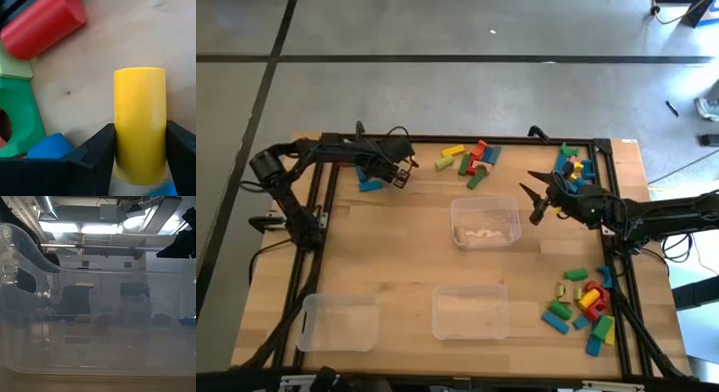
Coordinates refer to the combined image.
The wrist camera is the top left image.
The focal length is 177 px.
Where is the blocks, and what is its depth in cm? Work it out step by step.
Position in the image: (139, 122)
Edges: (139, 67), (140, 184)
Apparent span = √((140 - 139)² + (184 - 67)²) = 117 px
Real span ≈ 6.2 cm
Depth = focal length · real span / apparent span = 177 · 6.2 / 117 = 9.4 cm
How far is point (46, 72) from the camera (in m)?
0.16
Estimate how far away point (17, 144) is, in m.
0.13
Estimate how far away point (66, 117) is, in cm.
15.1
